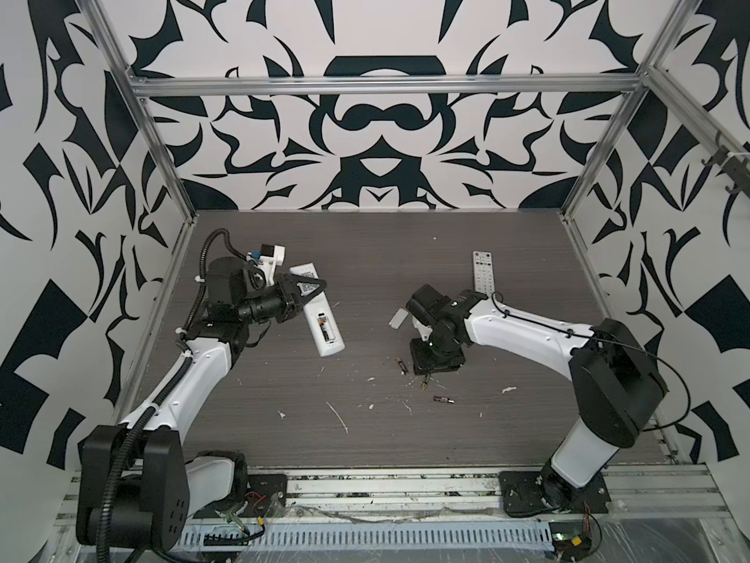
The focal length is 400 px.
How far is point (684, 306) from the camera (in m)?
0.833
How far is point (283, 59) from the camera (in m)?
0.923
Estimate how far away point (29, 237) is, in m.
0.681
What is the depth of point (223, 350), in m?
0.587
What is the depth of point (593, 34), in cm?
88.0
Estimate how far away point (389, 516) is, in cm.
73.1
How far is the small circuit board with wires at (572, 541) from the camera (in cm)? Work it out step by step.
True span ≈ 6.9 cm
Edge pixels: (552, 541), (592, 541)
Apparent span = 592 - 552 = 40 px
Distance = focal length * true span / apparent span = 400 * 6.9 / 40 = 69.0 cm
